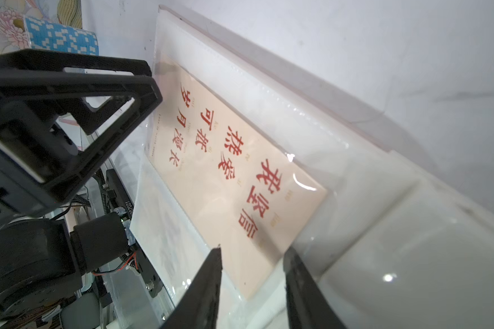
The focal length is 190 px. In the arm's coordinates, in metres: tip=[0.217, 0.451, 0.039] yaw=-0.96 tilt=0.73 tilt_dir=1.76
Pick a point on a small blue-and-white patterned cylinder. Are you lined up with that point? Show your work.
Small blue-and-white patterned cylinder: at (62, 36)
Going straight down, the gripper lands at: (264, 249)
Gap right in the picture ≈ -0.291 m
Gap up in the picture ≈ 0.156 m
Picture right, in the arm's axes = (cos(yaw), sin(yaw)) = (cos(-0.96), sin(-0.96)) = (0.574, -0.819)
Picture up, in the arm's axes = (-sin(yaw), cos(yaw)) = (0.819, 0.574)
Move = gap right × picture right + gap up × picture up = -0.291 × (0.574, -0.819) + 0.156 × (0.819, 0.574) = (-0.039, 0.328) m
Goal = tip + move = (0.217, 0.451) + (-0.039, 0.328) = (0.178, 0.779) m
Distance to move = √((-0.039)² + 0.328²) = 0.330 m
Lined up (within 0.02 m)? 0.330 ≥ 0.02, so no
